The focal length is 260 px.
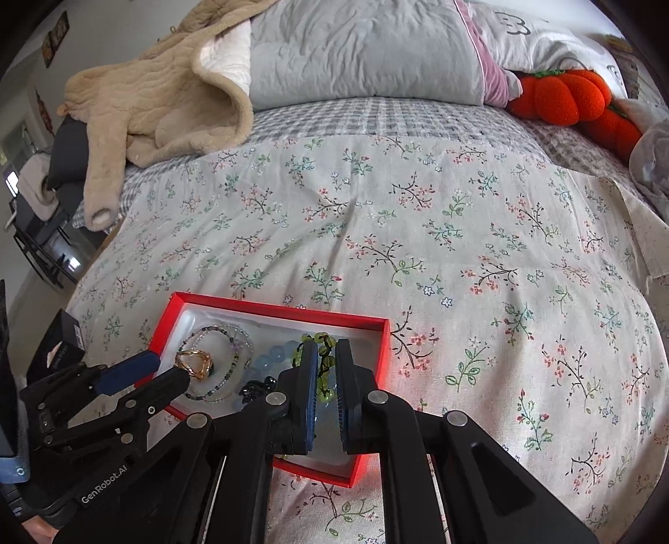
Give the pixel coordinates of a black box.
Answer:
[63, 340]

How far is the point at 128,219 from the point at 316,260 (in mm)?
563

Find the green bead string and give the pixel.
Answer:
(325, 365)

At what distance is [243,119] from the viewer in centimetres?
38.5

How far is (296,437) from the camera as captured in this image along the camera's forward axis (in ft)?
0.208

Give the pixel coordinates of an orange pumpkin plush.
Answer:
[561, 95]

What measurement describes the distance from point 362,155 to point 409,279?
0.202 meters

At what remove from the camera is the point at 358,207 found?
11.90 inches

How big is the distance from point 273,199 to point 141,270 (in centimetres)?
22.9

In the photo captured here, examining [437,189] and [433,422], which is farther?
[437,189]

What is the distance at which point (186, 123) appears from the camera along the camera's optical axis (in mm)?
573

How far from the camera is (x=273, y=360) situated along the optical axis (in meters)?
0.157

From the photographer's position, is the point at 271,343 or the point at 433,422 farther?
the point at 271,343

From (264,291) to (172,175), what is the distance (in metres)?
0.413

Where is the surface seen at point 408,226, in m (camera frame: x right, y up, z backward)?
(0.089, 0.061, -0.268)

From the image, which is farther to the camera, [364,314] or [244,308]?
[364,314]

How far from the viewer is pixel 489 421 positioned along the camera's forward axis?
0.130 m

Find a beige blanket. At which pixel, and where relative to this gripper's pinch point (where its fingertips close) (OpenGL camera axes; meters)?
[159, 101], offset (-0.582, 0.665, -0.450)

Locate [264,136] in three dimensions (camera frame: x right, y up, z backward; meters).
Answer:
(-0.112, 0.264, -0.400)

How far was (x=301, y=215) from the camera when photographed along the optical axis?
13.01 inches

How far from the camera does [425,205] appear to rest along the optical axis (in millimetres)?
288
